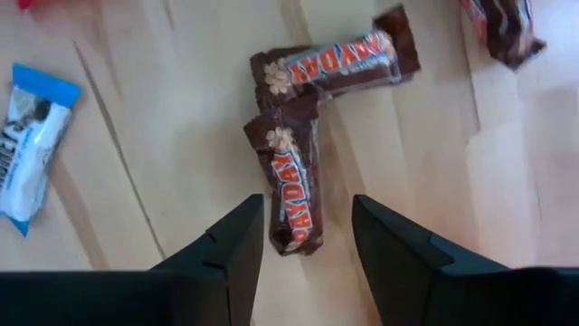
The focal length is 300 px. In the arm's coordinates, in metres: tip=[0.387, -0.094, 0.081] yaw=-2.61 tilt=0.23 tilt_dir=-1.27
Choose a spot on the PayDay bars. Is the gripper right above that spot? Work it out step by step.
PayDay bars: pixel (294, 185)
Going straight down, the gripper lands at: (302, 182)
Error right in the picture ≈ -0.005 m
Error up in the picture ≈ -0.002 m
Picture right, in the arm's axes = (cos(yaw), sin(yaw)) = (cos(-2.61), sin(-2.61)) = (-0.862, -0.507)
Picture up, in the arm's axes = (-sin(yaw), cos(yaw)) = (0.507, -0.862)
Move = error right × picture right + error up × picture up = -0.005 × (-0.862, -0.507) + (-0.002) × (0.507, -0.862) = (0.003, 0.004) m
New position = tip + move = (0.387, -0.094) + (0.003, 0.004) = (0.390, -0.090) m
Length of the move = √(0.003² + 0.004²) = 0.005 m
Lined up (within 0.02 m)? 0.005 < 0.02, so yes
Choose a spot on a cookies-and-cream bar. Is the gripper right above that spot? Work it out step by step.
Cookies-and-cream bar: pixel (25, 148)
Going straight down, the gripper lands at: (302, 182)
Error right in the picture ≈ -0.152 m
Error up in the picture ≈ 0.018 m
Picture right, in the arm's axes = (cos(yaw), sin(yaw)) = (cos(-2.61), sin(-2.61)) = (-0.862, -0.507)
Picture up, in the arm's axes = (-sin(yaw), cos(yaw)) = (0.507, -0.862)
Move = error right × picture right + error up × picture up = -0.152 × (-0.862, -0.507) + 0.018 × (0.507, -0.862) = (0.140, 0.062) m
New position = tip + move = (0.387, -0.094) + (0.140, 0.062) = (0.527, -0.032) m
Length of the move = √(0.140² + 0.062²) = 0.153 m
Lined up (within 0.02 m)? 0.153 ≥ 0.02, so no
